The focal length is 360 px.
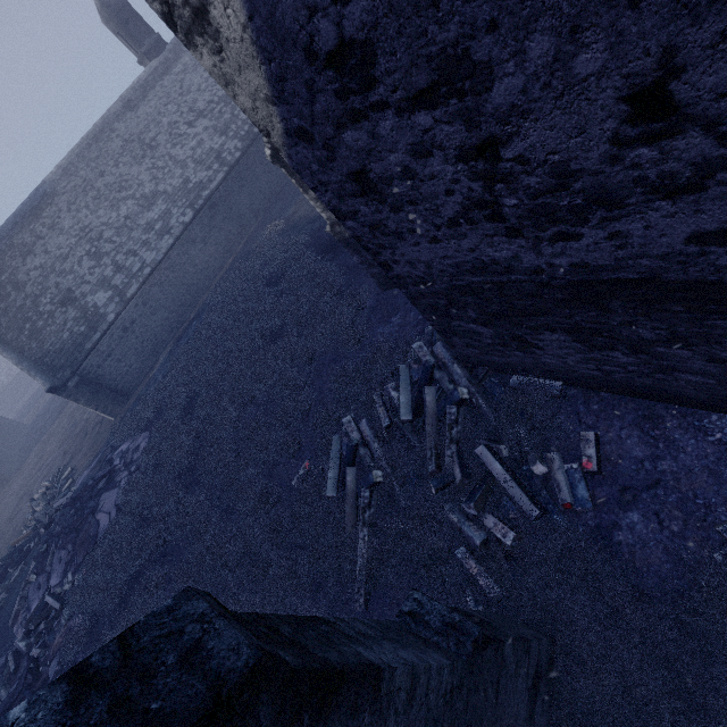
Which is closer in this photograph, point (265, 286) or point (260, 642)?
point (260, 642)

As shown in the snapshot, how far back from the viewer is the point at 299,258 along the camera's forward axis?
1368cm

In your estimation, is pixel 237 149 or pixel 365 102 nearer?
pixel 365 102

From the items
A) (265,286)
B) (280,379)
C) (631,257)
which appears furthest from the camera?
(265,286)

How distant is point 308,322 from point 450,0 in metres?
8.70

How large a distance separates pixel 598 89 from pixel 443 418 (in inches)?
184

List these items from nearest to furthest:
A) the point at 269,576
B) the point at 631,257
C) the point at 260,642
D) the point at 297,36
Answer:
the point at 260,642 < the point at 297,36 < the point at 631,257 < the point at 269,576

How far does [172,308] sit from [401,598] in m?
20.1

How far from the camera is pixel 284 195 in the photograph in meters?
21.5

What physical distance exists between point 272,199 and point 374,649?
2473 centimetres

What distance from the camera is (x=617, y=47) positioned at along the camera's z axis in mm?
1726

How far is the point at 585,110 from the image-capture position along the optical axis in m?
2.03

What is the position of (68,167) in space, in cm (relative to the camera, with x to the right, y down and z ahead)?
(-1733, -1152, 2138)

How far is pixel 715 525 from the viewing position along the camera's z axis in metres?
3.63

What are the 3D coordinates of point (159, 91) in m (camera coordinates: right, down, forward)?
(-12.76, -17.03, 22.75)

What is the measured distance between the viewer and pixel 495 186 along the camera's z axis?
9.14ft

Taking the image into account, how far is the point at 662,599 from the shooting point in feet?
11.0

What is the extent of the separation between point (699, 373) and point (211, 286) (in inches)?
861

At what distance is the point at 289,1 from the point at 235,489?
331 inches

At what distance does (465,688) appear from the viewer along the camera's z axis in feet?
7.66

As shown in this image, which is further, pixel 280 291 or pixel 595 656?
pixel 280 291

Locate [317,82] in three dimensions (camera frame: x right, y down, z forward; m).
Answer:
(-0.35, -2.16, 2.79)

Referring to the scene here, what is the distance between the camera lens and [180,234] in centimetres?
1997
